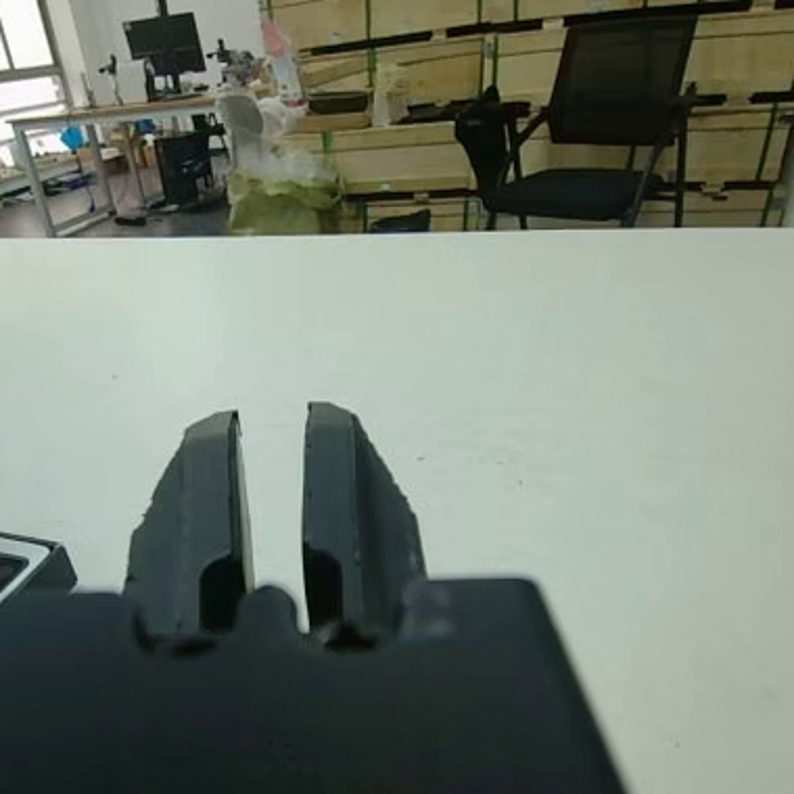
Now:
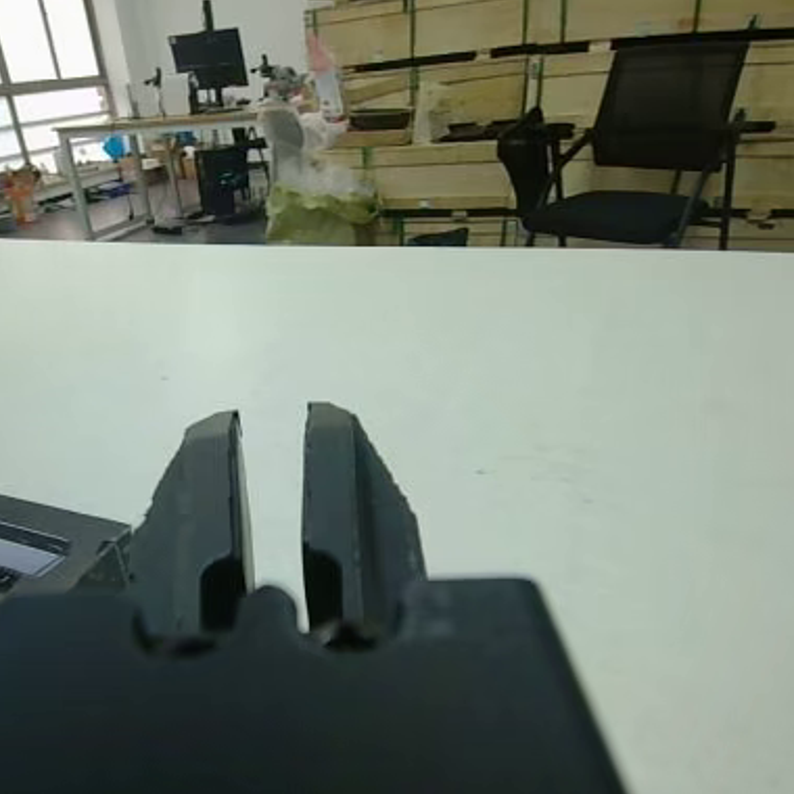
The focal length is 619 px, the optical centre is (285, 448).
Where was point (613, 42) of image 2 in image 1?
[565, 19]
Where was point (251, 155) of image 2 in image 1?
[213, 142]
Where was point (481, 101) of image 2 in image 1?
[439, 81]
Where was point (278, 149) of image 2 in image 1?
[237, 135]
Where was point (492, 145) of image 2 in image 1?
[449, 125]
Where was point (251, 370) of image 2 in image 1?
[201, 366]
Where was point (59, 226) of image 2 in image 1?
[18, 221]
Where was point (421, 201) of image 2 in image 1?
[382, 184]
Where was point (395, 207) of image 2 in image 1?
[357, 191]
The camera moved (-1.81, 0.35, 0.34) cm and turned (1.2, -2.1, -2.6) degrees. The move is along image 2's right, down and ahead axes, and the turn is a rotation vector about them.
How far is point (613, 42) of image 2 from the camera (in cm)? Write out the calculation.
In image 1: (565, 19)
Lens distortion: small
With the camera's turn undone = (565, 19) rotated by (-1.2, 2.1, 2.6) degrees = (608, 44)
Shift in x = 608 - 613 = -5 px, too small to triangulate
Depth by eye ≈ 221.5 cm
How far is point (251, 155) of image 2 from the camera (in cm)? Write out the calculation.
In image 1: (213, 142)
Lens distortion: small
With the camera's turn undone = (213, 142) rotated by (-1.2, 2.1, 2.6) degrees = (250, 157)
Shift in y = 157 - 155 = 2 px, too small to triangulate
Depth by eye ≈ 390.1 cm
